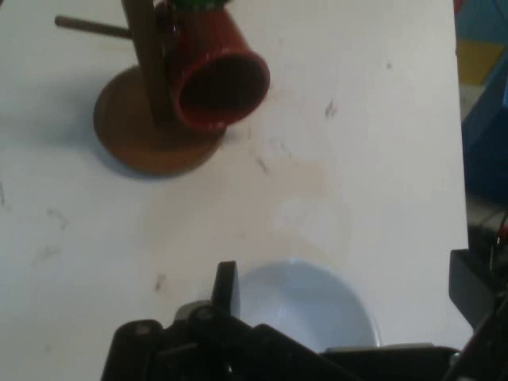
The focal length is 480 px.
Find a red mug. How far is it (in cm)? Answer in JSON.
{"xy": [217, 78], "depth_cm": 51.3}
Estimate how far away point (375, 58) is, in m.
0.606
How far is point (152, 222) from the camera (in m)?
0.489
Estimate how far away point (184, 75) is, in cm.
42.7
